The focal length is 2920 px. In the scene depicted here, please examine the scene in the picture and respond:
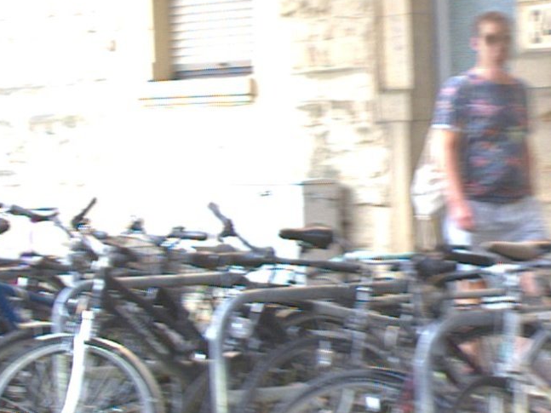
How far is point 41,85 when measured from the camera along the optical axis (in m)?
21.7

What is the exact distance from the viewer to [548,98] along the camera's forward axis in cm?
1435

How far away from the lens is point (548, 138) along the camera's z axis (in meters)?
14.3

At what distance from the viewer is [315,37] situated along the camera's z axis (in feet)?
62.7

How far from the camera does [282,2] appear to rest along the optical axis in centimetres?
1945

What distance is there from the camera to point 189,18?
20.5m
